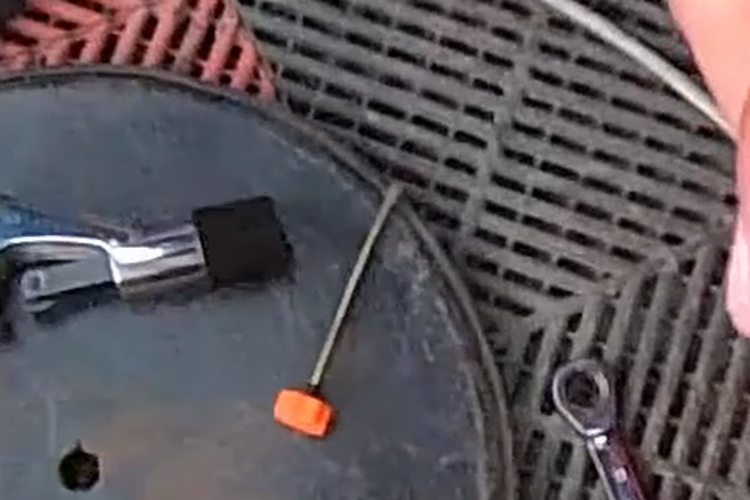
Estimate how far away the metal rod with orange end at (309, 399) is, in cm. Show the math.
Endpoints: (402, 187), (282, 427)
True span ~ 10.4 cm
Span in pixels = sqrt((402 - 282)**2 + (427 - 187)**2) = 268 px
Focal length ~ 1120 px
Distance = focal length * true span / span in pixels = 1120 * 10.4 / 268 = 43.5 cm
